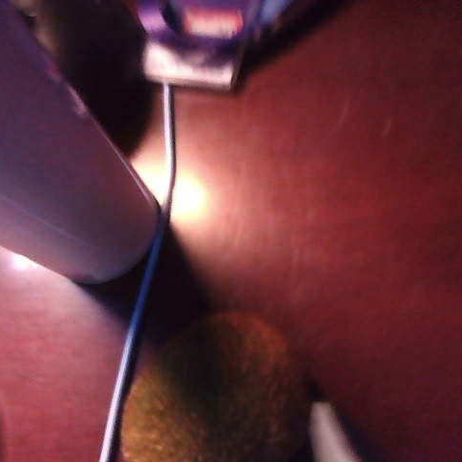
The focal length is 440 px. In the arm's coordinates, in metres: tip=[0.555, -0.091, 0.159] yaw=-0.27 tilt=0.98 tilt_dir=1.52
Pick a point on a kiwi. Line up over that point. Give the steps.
Kiwi: pixel (212, 390)
Where the gripper would land: (210, 417)
Gap right in the image ≈ 0.001 m
Gap up in the image ≈ 0.009 m
Image right, in the arm's axes = (cos(yaw), sin(yaw)) = (cos(-0.27), sin(-0.27)) = (0.964, -0.267)
Image up, in the arm's axes = (-sin(yaw), cos(yaw)) = (0.267, 0.964)
Move = gap right × image right + gap up × image up = 0.001 × (0.964, -0.267) + 0.009 × (0.267, 0.964) = (0.003, 0.008) m
New position = tip + move = (0.555, -0.091) + (0.003, 0.008) = (0.558, -0.083) m
Distance to move = √(0.003² + 0.008²) = 0.009 m
Lined up already (within 0.02 m)? 0.009 < 0.02, so yes
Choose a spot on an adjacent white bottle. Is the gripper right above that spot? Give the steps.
Adjacent white bottle: pixel (1, 145)
Where the gripper would land: (210, 417)
Gap right in the image ≈ -0.042 m
Gap up in the image ≈ 0.067 m
Image right, in the arm's axes = (cos(yaw), sin(yaw)) = (cos(-0.27), sin(-0.27)) = (0.964, -0.267)
Image up, in the arm's axes = (-sin(yaw), cos(yaw)) = (0.267, 0.964)
Move = gap right × image right + gap up × image up = -0.042 × (0.964, -0.267) + 0.067 × (0.267, 0.964) = (-0.023, 0.076) m
New position = tip + move = (0.555, -0.091) + (-0.023, 0.076) = (0.532, -0.015) m
Distance to move = √((-0.023)² + 0.076²) = 0.079 m
Lined up (within 0.02 m)? 0.079 ≥ 0.02, so no
